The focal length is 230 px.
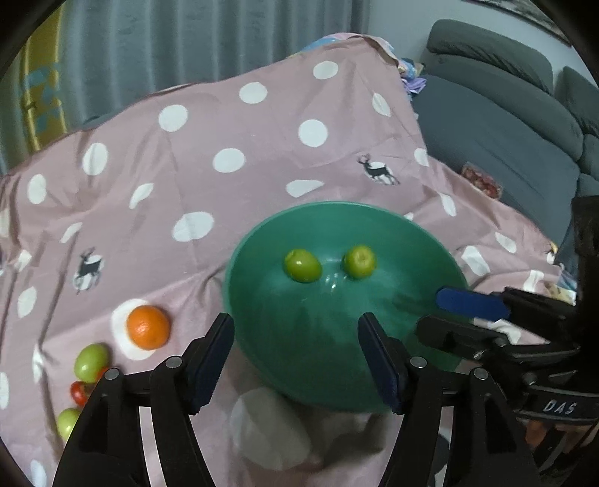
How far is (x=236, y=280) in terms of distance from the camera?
181 mm

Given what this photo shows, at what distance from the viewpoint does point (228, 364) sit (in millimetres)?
168

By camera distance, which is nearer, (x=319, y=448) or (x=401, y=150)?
(x=319, y=448)

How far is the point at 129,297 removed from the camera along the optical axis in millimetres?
231

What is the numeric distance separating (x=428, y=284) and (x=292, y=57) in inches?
24.91

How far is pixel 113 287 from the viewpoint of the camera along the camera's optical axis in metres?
0.238

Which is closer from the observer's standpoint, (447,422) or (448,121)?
(447,422)

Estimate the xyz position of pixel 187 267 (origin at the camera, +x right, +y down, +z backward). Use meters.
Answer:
(-0.140, 0.014, -0.270)

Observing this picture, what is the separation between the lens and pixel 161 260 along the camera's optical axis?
0.913ft

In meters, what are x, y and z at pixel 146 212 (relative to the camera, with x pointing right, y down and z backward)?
(-0.273, -0.078, -0.346)

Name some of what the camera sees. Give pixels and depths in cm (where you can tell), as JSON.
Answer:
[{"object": "grey sofa", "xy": [505, 112]}, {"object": "green bowl", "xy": [261, 299], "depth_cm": 22.7}, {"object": "red tomato", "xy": [79, 391]}]

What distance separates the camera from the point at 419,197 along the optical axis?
43.9 centimetres

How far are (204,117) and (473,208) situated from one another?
2.252 feet

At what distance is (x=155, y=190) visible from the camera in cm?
37.9

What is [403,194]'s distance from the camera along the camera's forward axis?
43.3cm

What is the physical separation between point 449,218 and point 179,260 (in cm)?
49.2

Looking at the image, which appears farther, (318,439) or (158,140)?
(158,140)

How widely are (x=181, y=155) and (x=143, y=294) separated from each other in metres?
0.348
